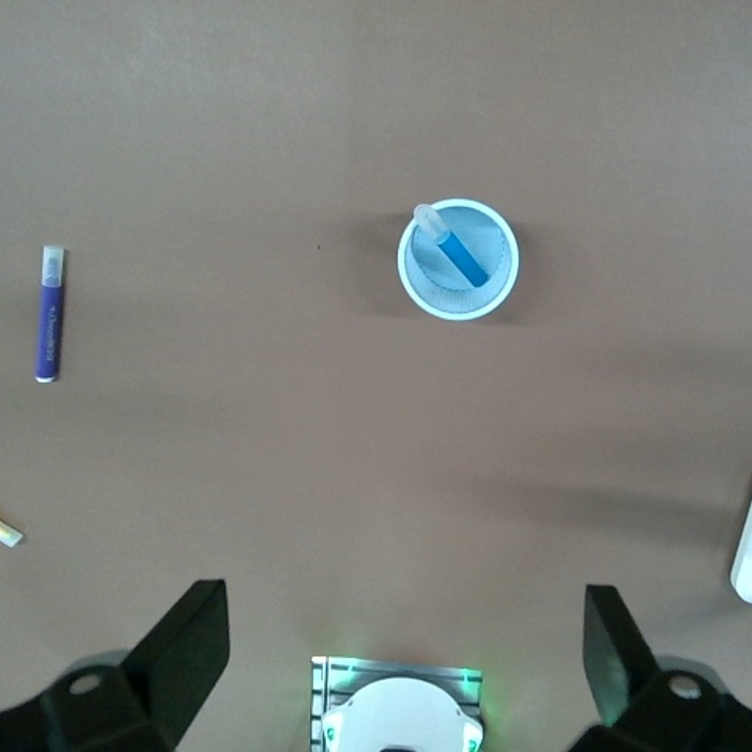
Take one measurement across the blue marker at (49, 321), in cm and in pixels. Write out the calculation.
Real span ~ 12.9 cm
Edge pixels: (46, 381), (54, 247)
Apparent span = sqrt((54 - 46)**2 + (381 - 247)**2) = 134 px
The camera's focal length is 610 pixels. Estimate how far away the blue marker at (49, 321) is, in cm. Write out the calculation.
Depth = focal length * real span / apparent span = 610 * 12.9 / 134 = 58.7 cm
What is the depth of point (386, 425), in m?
0.60
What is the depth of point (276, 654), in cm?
68.7
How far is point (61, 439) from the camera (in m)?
0.61
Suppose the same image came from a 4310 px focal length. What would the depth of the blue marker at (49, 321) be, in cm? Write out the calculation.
Depth = focal length * real span / apparent span = 4310 * 12.9 / 134 = 414.9 cm
